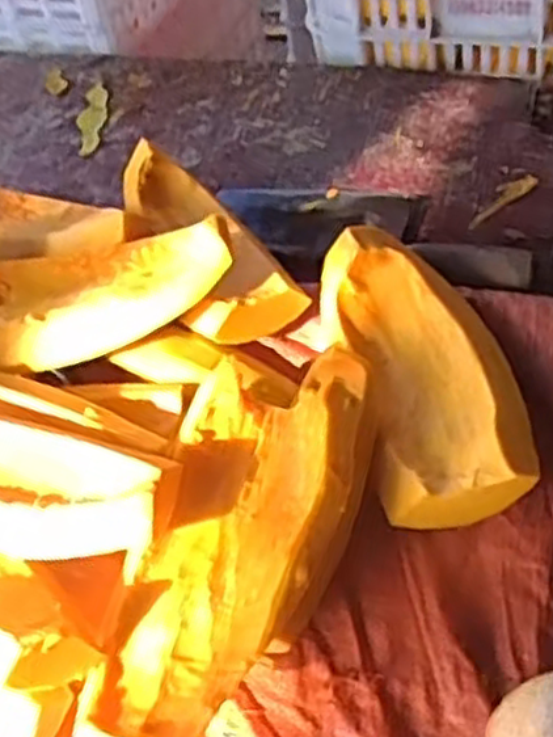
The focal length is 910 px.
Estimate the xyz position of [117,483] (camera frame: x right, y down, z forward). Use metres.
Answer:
(-0.074, 0.055, 0.450)

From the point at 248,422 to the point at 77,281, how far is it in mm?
165

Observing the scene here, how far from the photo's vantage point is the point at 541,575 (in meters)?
0.469

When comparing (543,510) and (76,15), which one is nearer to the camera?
(543,510)

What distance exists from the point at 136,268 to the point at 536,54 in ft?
1.389

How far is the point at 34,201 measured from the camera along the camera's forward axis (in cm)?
70.6

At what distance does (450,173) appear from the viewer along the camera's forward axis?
70.0 centimetres

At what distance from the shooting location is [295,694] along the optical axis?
44.7cm

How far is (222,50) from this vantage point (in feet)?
3.544

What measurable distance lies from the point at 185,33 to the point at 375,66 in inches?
11.28

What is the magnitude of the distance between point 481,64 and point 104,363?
1.496ft

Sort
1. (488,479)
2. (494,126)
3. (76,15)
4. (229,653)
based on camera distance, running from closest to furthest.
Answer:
(229,653) → (488,479) → (494,126) → (76,15)

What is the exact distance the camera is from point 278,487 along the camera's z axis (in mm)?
469

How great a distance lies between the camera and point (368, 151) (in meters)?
0.732

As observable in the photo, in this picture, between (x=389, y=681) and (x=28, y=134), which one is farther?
(x=28, y=134)

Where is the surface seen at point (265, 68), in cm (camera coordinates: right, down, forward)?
(-0.8, -26.3, 81.6)

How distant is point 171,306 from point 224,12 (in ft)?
2.146

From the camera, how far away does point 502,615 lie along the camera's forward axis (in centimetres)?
46.1

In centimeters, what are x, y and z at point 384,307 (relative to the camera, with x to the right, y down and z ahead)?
(6.8, -3.8, 56.8)

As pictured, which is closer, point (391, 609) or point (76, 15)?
point (391, 609)

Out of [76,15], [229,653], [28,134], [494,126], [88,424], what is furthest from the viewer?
[76,15]

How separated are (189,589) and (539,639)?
0.577 ft

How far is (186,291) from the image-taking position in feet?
1.818
